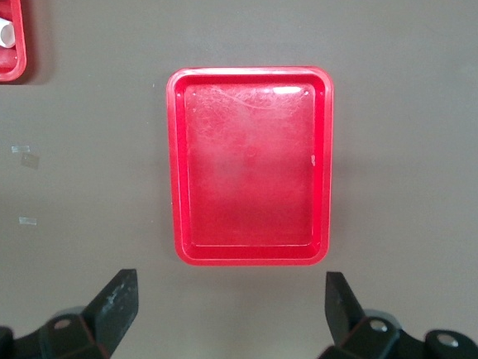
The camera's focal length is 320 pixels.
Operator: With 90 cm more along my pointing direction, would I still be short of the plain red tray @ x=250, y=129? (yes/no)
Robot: No
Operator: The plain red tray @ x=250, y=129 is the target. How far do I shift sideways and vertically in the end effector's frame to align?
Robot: Right: 0.6 cm, up: 7.0 cm
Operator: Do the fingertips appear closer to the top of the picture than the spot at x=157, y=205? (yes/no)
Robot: No
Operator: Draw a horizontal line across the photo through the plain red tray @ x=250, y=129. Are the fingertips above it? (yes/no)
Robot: No
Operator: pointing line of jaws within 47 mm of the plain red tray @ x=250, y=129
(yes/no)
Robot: No
